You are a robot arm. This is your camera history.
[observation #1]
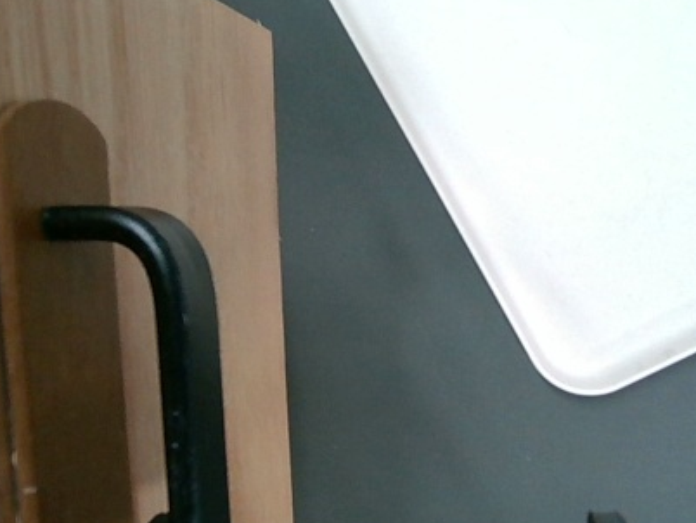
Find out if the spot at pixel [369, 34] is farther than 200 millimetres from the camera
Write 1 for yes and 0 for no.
1
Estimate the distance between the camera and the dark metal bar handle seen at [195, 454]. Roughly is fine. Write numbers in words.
one hundred twenty-nine millimetres
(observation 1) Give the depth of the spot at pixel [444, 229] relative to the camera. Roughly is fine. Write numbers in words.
three hundred ninety-five millimetres
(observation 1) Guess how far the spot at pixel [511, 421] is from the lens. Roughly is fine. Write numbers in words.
three hundred ninety millimetres
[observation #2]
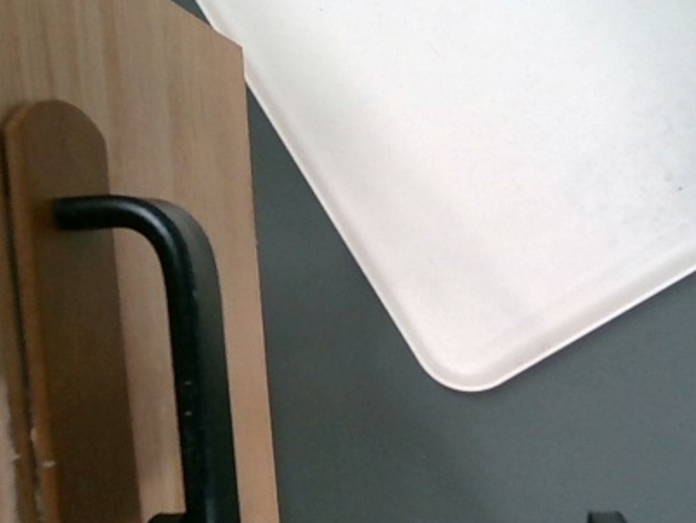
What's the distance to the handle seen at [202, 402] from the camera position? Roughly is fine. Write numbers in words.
one hundred thirty-nine millimetres
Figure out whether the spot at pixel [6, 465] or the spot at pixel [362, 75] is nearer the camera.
the spot at pixel [6, 465]
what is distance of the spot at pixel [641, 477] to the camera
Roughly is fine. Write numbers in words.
three hundred seventy-three millimetres
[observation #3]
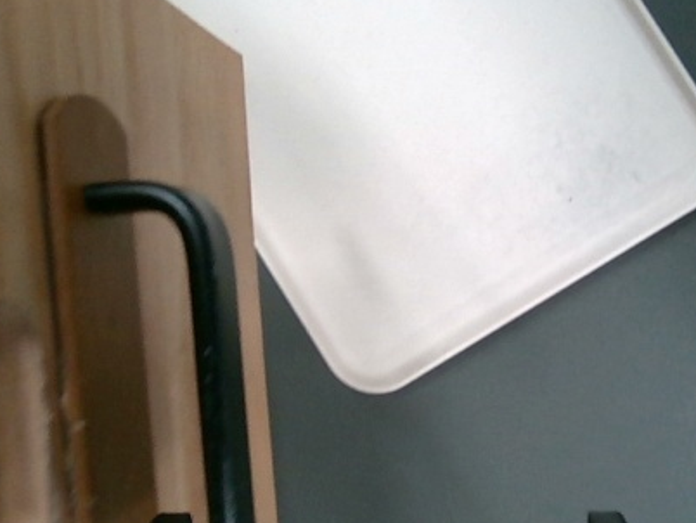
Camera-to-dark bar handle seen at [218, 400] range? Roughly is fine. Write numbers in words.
one hundred forty-eight millimetres
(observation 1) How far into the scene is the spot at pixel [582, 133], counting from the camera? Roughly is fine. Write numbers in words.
three hundred sixty millimetres
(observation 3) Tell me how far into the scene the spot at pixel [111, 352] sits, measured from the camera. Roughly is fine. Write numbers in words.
one hundred sixty-one millimetres
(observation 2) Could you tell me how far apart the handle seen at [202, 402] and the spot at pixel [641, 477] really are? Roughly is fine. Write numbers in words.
three hundred twenty-six millimetres
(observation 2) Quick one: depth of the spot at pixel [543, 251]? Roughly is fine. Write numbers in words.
three hundred eighty-three millimetres
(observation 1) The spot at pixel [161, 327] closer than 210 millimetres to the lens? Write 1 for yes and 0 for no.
1
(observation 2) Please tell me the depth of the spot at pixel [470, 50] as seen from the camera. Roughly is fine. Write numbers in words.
three hundred ninety millimetres
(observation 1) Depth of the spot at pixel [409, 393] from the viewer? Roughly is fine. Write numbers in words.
four hundred thirteen millimetres
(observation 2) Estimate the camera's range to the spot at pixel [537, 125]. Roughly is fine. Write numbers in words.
three hundred eighty millimetres
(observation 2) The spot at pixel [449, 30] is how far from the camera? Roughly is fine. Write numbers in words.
three hundred ninety-three millimetres
